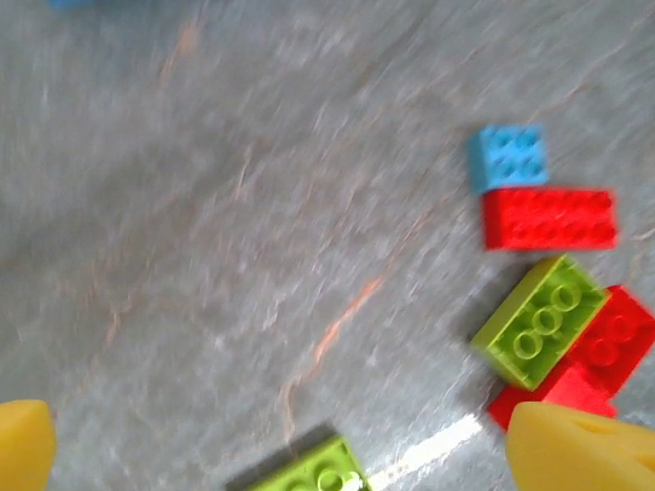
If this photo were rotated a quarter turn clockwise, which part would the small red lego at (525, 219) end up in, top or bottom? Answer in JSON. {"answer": "bottom"}
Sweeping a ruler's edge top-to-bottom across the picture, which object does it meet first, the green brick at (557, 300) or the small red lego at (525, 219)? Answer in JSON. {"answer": "the small red lego"}
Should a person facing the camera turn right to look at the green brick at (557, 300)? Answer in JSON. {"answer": "no"}
